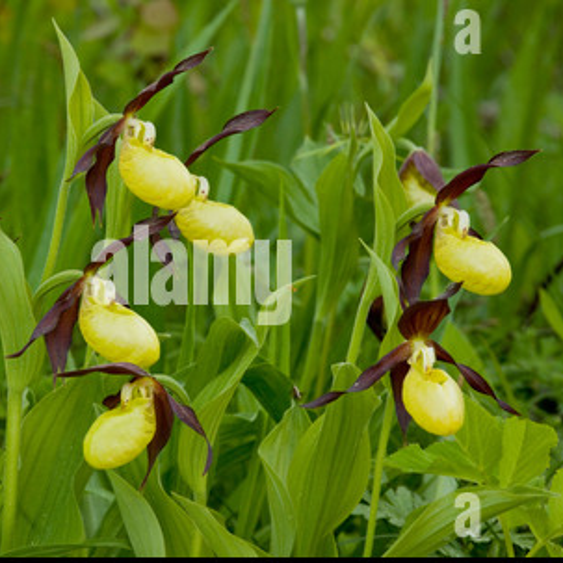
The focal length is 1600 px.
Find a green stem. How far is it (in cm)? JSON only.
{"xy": [12, 465], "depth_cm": 80.7}
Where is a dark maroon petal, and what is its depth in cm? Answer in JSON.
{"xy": [368, 376], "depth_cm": 78.3}
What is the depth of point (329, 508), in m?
0.844
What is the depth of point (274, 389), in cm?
88.6
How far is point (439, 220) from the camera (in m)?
0.804
